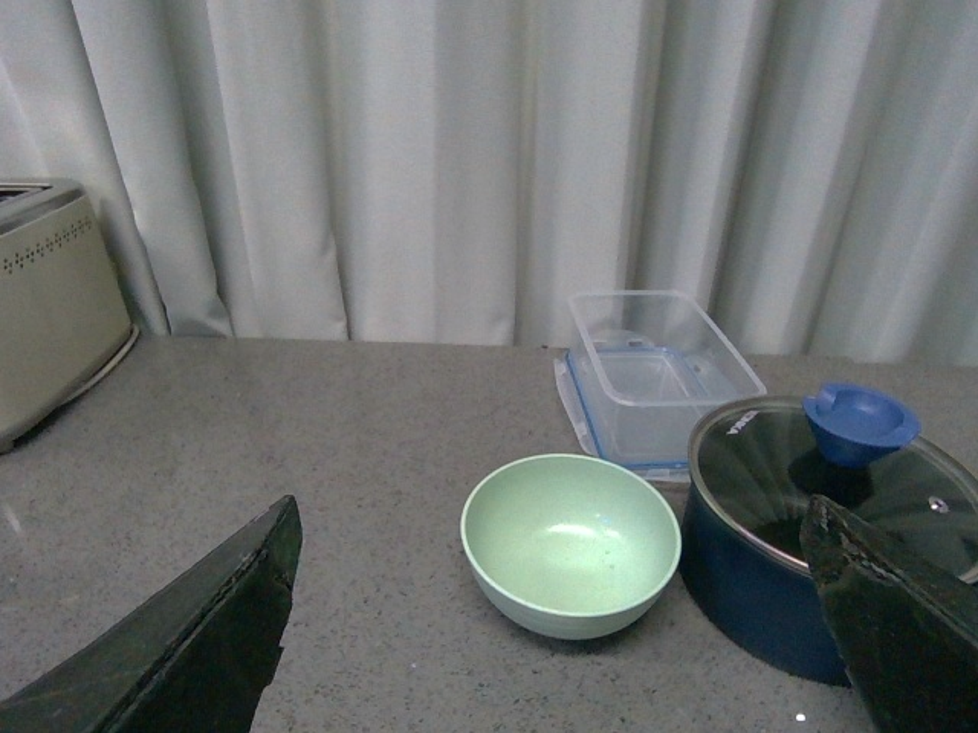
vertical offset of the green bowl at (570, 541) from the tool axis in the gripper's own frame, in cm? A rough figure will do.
Down: 26cm
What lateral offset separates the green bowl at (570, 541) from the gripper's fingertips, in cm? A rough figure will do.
Right: 5cm
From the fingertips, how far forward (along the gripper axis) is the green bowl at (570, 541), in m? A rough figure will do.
0.24m
